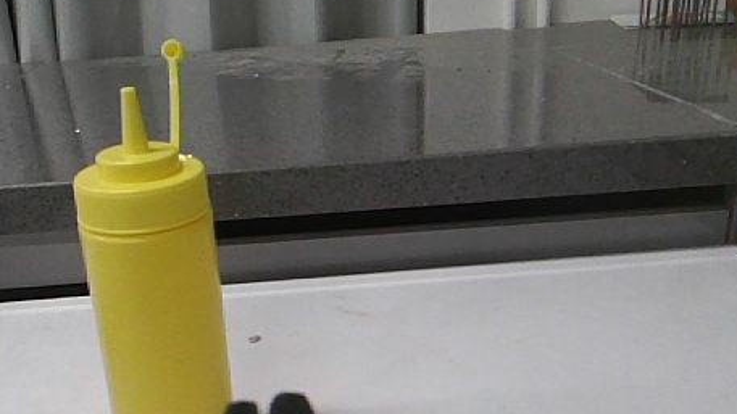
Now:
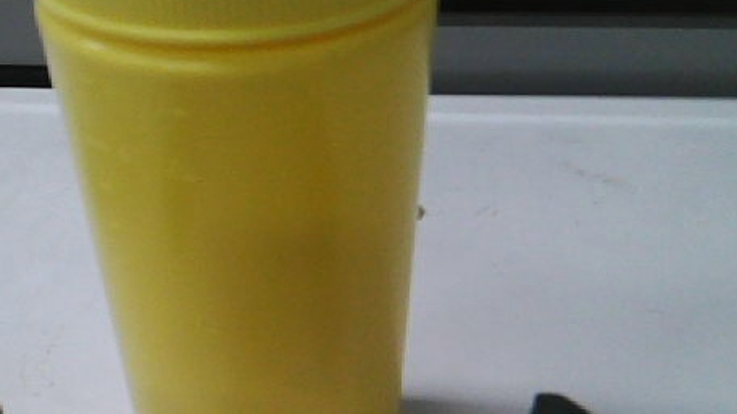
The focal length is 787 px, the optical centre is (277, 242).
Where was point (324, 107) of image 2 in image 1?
[173, 251]
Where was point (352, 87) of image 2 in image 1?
[182, 245]
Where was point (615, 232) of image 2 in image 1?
[359, 335]
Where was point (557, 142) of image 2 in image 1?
[336, 297]
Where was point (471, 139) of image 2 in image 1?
[289, 300]
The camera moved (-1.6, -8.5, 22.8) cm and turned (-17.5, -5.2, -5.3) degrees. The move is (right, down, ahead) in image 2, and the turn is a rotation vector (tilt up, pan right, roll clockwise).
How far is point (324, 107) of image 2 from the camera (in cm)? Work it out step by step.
In image 1: (173, 251)
Lens distortion: small
Corrected for the turn = (173, 251) rotated by (17.5, 5.2, 5.3) degrees = (253, -2)
Parallax in y = -2 − 107 = -109 px
Pixels from centre = -2 − 242 = -244 px
Depth = (focal length × move down − pixels from centre × move ahead) ÷ parallax = (787 × (-8.5) − (-244) × 22.8) ÷ (-109) = (-6689.5 − (-5563.2)) ÷ (-109) = -1126.3 ÷ (-109) = 10.3 cm
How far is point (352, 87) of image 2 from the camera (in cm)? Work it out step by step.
In image 1: (182, 245)
Lens distortion: small
Corrected for the turn = (182, 245) rotated by (17.5, 5.2, 5.3) degrees = (263, -8)
Parallax in y = -8 − 87 = -95 px
Pixels from centre = -8 − 242 = -250 px
Depth = (focal length × move down − pixels from centre × move ahead) ÷ parallax = (787 × (-8.5) − (-250) × 22.8) ÷ (-95) = (-6689.5 − (-5700)) ÷ (-95) = -989.5 ÷ (-95) = 10.4 cm
